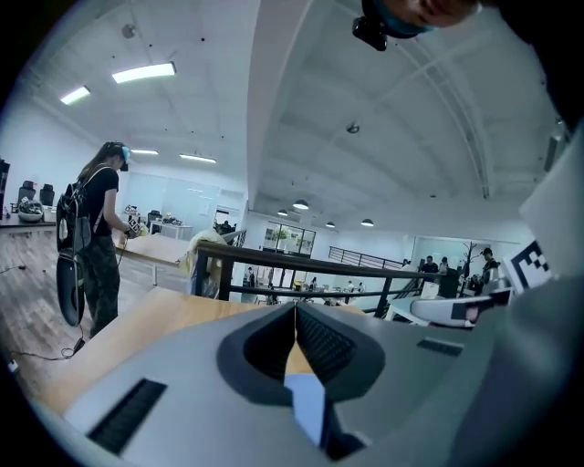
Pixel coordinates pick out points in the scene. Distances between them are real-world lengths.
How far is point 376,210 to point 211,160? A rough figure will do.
6.8 m
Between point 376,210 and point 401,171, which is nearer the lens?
point 401,171
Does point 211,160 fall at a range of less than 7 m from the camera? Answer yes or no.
yes
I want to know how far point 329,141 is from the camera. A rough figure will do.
3.0 m
